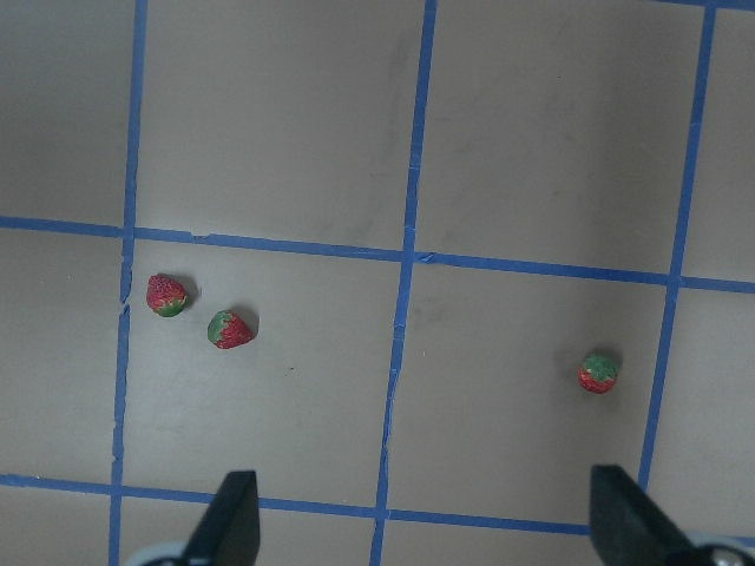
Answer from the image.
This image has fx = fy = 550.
the small red strawberry at (166,294) width estimate: 0.033 meters.
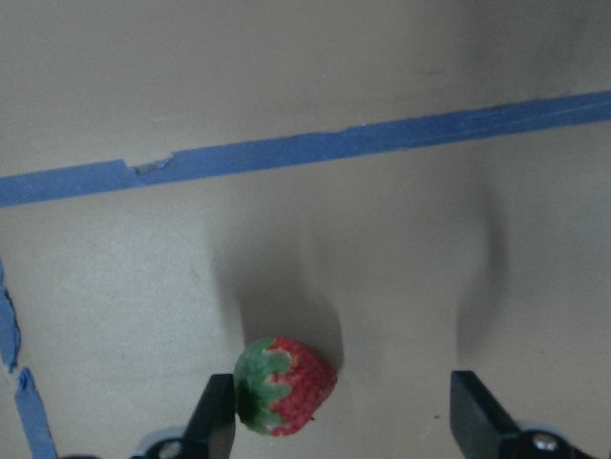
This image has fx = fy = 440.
the strawberry width estimate: 0.030 meters.
